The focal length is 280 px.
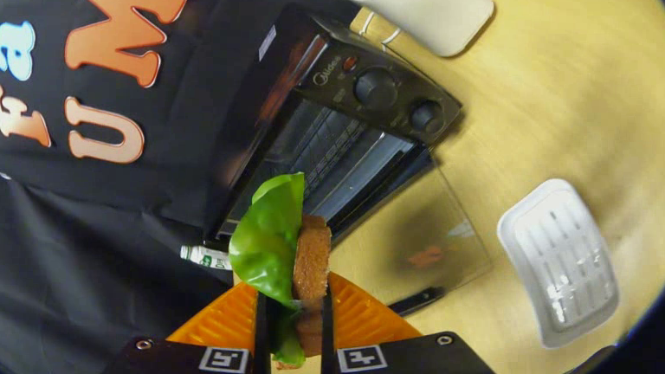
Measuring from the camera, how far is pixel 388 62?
0.195 m

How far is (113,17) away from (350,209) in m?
0.679

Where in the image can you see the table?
(594, 87)

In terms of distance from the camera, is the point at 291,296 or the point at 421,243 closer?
the point at 291,296

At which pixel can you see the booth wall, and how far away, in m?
(74, 242), 0.708 m

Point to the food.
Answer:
[287, 251]

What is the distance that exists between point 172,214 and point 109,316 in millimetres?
573

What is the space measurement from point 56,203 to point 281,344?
1.225 metres

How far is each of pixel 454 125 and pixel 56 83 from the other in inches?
36.45

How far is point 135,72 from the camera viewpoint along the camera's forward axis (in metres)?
0.513

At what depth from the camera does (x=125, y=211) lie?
89.7cm

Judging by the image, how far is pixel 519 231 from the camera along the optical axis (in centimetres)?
22.9

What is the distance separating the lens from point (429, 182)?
1.075ft

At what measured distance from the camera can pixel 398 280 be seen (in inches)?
13.29

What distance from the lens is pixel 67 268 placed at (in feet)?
2.065

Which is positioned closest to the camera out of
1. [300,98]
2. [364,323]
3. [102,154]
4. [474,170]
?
[364,323]

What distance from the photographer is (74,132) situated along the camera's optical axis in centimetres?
58.8

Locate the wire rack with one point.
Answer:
[334,160]

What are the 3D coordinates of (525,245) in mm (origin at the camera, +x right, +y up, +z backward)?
(188, -69, -222)

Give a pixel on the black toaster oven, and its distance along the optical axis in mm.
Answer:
(334,105), 212 mm

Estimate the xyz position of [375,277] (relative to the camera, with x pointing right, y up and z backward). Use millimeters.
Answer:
(61, -142, -369)

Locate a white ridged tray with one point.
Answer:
[559, 260]
